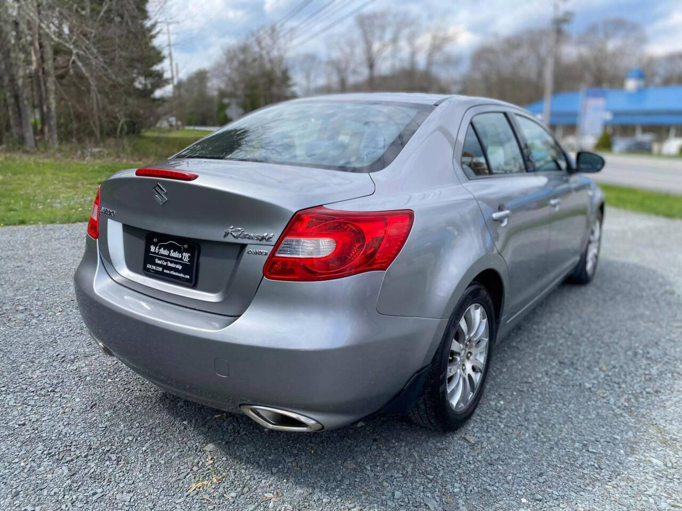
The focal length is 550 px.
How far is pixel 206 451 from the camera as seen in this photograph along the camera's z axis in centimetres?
250

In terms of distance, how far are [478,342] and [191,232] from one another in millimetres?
1557

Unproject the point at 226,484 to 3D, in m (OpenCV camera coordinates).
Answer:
(-0.48, 0.96, 2.30)

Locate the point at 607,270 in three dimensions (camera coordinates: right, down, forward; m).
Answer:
(3.01, 0.17, 6.23)

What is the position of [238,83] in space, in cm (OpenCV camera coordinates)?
(-108, -181, 579)

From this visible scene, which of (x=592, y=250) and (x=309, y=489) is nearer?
(x=309, y=489)

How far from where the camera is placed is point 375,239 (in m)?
2.05

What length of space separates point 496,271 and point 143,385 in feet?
6.47

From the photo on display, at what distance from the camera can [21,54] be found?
160 inches

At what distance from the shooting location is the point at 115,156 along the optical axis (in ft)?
12.5

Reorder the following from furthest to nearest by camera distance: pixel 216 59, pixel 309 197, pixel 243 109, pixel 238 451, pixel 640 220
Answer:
pixel 640 220 > pixel 243 109 > pixel 216 59 > pixel 238 451 > pixel 309 197

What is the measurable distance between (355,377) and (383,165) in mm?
934

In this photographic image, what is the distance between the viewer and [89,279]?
251 cm

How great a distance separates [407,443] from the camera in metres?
2.67

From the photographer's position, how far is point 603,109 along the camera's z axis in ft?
54.2

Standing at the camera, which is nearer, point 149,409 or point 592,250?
point 149,409

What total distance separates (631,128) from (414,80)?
994 inches

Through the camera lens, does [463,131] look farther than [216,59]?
No

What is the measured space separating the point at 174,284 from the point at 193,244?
207 millimetres

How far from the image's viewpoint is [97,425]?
261cm

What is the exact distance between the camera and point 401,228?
2145 mm

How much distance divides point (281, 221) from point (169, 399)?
142 cm

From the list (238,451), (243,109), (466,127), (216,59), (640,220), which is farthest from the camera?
(640,220)
